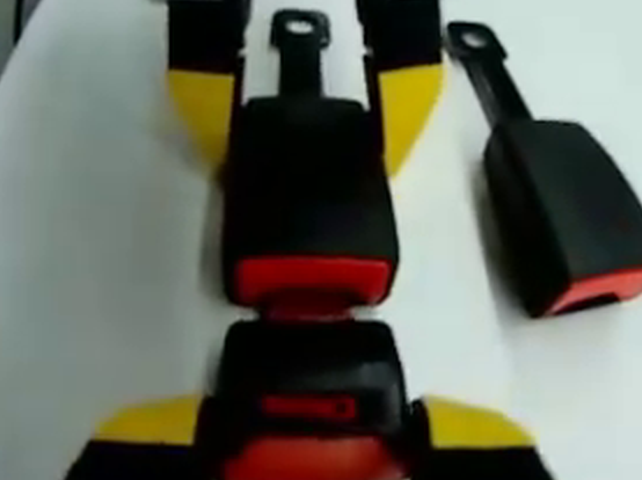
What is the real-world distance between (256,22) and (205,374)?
167mm

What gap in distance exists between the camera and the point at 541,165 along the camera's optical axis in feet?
0.510

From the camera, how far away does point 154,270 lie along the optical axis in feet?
0.508

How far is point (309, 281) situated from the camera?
0.134 m

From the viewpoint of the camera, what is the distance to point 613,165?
0.516ft

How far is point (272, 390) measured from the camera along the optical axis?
0.380 feet

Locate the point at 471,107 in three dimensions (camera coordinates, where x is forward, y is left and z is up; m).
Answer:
(0.203, -0.067, 0.057)

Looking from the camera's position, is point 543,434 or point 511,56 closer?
point 543,434

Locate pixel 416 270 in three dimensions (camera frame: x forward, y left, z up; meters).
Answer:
(0.163, -0.032, -0.010)

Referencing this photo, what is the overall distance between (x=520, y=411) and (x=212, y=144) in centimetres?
13.3

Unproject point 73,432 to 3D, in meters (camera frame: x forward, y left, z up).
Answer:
(0.126, 0.073, -0.060)

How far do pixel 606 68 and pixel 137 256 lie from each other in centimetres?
25.5

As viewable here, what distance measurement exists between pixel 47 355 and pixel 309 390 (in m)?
0.086

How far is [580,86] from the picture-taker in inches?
8.60

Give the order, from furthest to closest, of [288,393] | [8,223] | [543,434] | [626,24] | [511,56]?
[626,24], [511,56], [8,223], [543,434], [288,393]

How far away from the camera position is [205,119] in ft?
0.490

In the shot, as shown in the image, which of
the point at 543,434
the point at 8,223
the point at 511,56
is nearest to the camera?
the point at 543,434

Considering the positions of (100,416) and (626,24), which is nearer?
(100,416)

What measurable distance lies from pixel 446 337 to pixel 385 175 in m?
0.055

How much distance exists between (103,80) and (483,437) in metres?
0.201

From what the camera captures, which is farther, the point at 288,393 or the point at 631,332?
the point at 631,332

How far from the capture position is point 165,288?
152 millimetres

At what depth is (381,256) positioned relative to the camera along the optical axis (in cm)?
13.2
